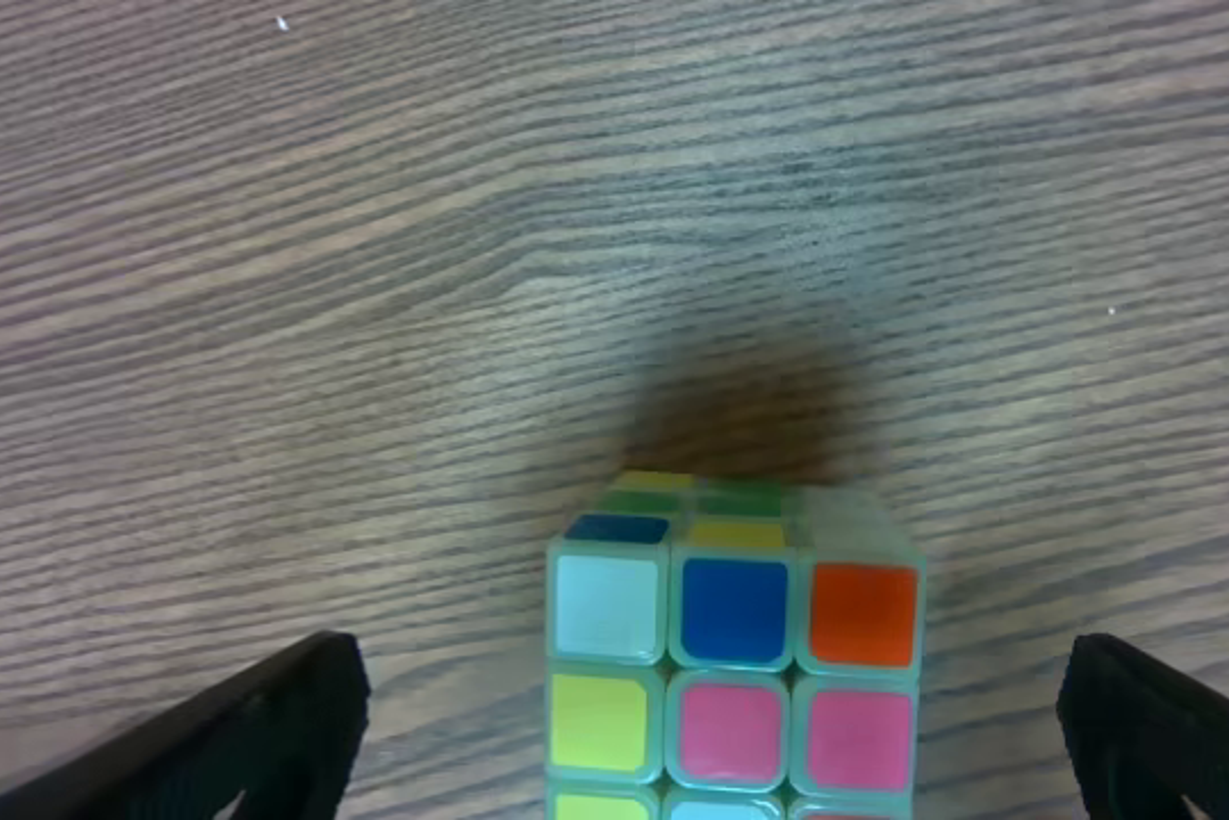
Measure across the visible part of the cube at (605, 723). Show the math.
True size ≈ 1.7 cm
Edge pixels: (549, 723), (661, 723)
Apparent size = 661 - 549 = 112 px
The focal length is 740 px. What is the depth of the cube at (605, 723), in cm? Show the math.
Depth = focal length × true size / apparent size = 740 × 1.7 / 112 = 11.2 cm
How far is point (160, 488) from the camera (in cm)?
17.8
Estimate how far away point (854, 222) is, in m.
0.159
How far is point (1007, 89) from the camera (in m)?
0.154
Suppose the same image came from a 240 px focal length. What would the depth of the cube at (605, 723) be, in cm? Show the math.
Depth = focal length × true size / apparent size = 240 × 1.7 / 112 = 3.6 cm
